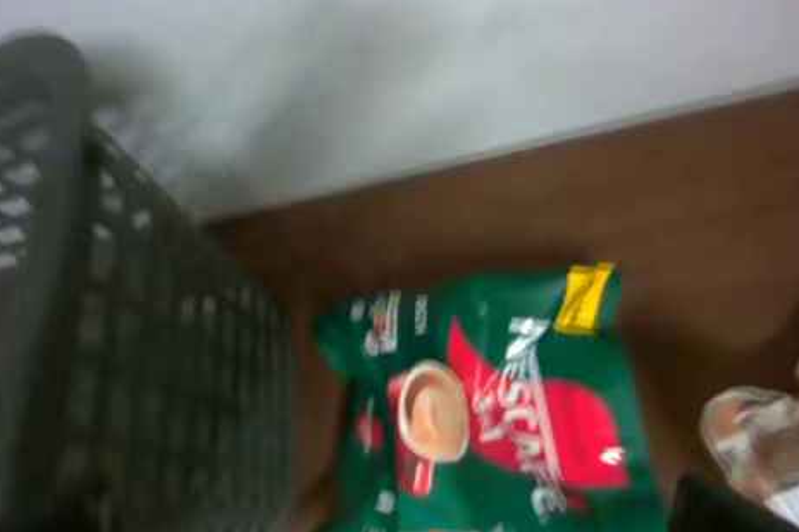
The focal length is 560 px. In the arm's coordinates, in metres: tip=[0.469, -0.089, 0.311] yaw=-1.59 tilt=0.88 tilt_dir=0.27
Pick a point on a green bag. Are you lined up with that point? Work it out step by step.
Green bag: pixel (498, 491)
Going straight down, the gripper lands at: (546, 520)
Error right in the picture ≈ -0.024 m
Error up in the picture ≈ 0.017 m
Picture right, in the arm's axes = (cos(yaw), sin(yaw)) = (cos(-1.59), sin(-1.59)) = (-0.019, -1.000)
Picture up, in the arm's axes = (-sin(yaw), cos(yaw)) = (1.000, -0.019)
Move = error right × picture right + error up × picture up = -0.024 × (-0.019, -1.000) + 0.017 × (1.000, -0.019) = (0.017, 0.024) m
Target = tip + move = (0.469, -0.089) + (0.017, 0.024) = (0.486, -0.065) m
Length of the move = √(0.017² + 0.024²) = 0.029 m
Lined up (within 0.02 m)? 0.029 ≥ 0.02, so no
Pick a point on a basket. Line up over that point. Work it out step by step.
Basket: pixel (69, 338)
Going straight down, the gripper lands at: (546, 520)
Error right in the picture ≈ -0.164 m
Error up in the picture ≈ 0.067 m
Picture right, in the arm's axes = (cos(yaw), sin(yaw)) = (cos(-1.59), sin(-1.59)) = (-0.019, -1.000)
Picture up, in the arm's axes = (-sin(yaw), cos(yaw)) = (1.000, -0.019)
Move = error right × picture right + error up × picture up = -0.164 × (-0.019, -1.000) + 0.067 × (1.000, -0.019) = (0.070, 0.163) m
Target = tip + move = (0.469, -0.089) + (0.070, 0.163) = (0.539, 0.074) m
Length of the move = √(0.070² + 0.163²) = 0.177 m
Lined up to begin with (within 0.02 m)? 0.177 ≥ 0.02, so no
